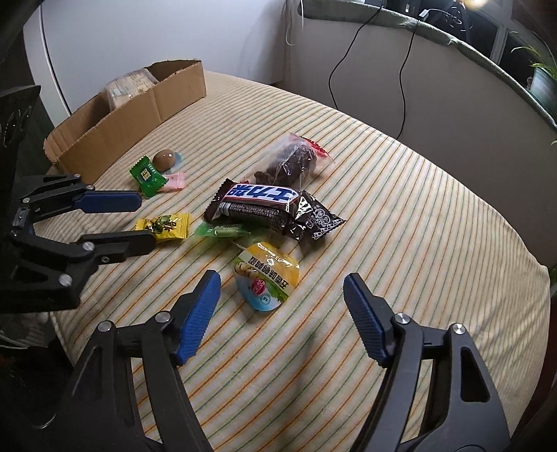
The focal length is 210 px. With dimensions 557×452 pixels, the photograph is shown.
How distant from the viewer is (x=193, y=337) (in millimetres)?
73

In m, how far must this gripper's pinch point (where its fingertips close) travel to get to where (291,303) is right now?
0.019

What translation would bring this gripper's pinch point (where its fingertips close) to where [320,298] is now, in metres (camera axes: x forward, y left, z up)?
(0.006, -0.025, -0.016)

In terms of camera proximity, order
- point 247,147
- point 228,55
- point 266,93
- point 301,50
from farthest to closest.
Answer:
point 301,50, point 228,55, point 266,93, point 247,147

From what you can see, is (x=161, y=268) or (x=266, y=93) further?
(x=266, y=93)

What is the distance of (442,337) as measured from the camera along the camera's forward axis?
58 mm

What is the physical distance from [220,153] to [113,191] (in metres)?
0.116

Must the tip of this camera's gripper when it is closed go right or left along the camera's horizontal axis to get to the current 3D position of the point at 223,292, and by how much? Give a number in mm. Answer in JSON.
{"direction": "left", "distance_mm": 40}

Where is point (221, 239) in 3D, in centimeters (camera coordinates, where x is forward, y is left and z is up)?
(15.7, 4.5, -1.5)

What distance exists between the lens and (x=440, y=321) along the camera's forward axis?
0.384 ft

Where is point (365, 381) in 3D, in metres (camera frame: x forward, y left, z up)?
(0.100, -0.054, -0.103)

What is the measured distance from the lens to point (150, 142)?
225 mm

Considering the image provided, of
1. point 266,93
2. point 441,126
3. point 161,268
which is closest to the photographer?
point 161,268

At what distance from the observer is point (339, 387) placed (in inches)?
3.92

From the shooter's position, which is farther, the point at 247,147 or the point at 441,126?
the point at 441,126

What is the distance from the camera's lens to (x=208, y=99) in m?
0.284

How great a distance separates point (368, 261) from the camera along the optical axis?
149mm

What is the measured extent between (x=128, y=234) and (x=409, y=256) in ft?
0.663

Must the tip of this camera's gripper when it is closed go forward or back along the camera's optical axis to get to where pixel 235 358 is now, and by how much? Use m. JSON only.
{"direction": "back", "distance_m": 0.019}

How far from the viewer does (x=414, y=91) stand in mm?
370

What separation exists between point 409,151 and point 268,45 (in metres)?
0.529

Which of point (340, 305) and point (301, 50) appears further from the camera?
point (301, 50)

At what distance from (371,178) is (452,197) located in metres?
0.105

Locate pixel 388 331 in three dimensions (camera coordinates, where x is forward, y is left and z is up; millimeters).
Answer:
(65, -40, -42)

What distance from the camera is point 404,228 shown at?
0.537ft

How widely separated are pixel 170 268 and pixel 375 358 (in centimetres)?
14.3

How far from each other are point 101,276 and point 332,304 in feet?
0.618
